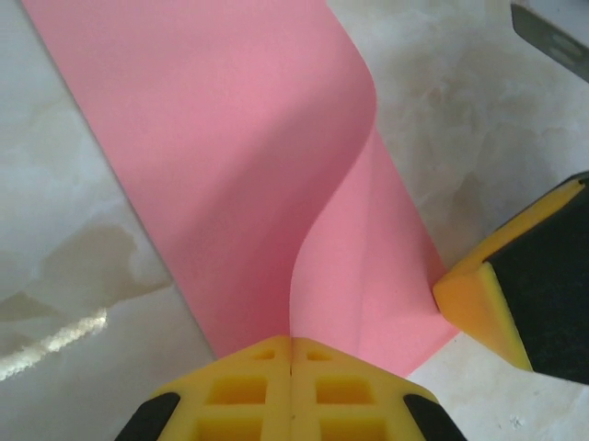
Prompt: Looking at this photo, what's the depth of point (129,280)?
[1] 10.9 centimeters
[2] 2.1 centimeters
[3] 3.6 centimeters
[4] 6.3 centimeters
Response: 1

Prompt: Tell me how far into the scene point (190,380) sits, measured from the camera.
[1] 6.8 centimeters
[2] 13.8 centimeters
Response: 1

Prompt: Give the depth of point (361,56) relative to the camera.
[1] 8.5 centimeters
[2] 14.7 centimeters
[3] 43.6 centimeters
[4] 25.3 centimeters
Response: 2

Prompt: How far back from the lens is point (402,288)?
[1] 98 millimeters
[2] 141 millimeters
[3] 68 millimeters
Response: 2

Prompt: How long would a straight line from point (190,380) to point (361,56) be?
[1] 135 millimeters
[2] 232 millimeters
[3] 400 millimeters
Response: 1

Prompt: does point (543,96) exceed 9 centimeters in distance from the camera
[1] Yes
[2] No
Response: 1

